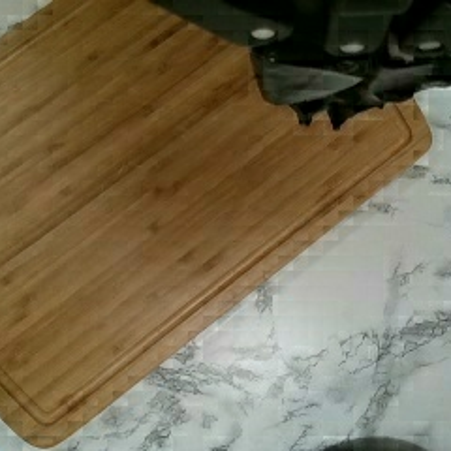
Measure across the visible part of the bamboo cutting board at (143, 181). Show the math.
Physical span ≈ 29.5 cm
Endpoints: (19, 25), (238, 300)
Apparent span = √((238 − 19)² + (300 − 25)²) = 352 px
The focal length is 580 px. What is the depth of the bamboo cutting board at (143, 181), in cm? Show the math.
Depth = focal length × physical span ÷ apparent span = 580 × 29.5 ÷ 352 = 48.6 cm
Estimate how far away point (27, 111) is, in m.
0.48
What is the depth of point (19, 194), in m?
0.46
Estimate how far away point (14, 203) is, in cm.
46.2
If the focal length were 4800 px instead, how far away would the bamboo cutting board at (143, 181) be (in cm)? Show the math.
Depth = focal length × physical span ÷ apparent span = 4800 × 29.5 ÷ 352 = 402.3 cm
